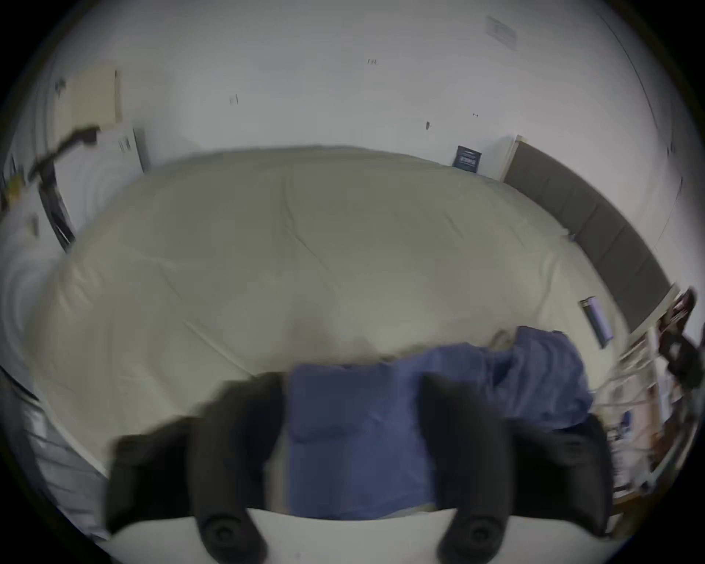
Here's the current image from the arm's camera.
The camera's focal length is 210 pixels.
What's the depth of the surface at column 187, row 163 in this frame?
About 0.598 m.
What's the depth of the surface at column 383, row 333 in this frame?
About 0.239 m.
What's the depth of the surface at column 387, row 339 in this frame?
About 0.235 m.
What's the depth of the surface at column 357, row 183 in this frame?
About 0.509 m.
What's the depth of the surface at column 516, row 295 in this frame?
About 0.319 m.
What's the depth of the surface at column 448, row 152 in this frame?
About 0.952 m.
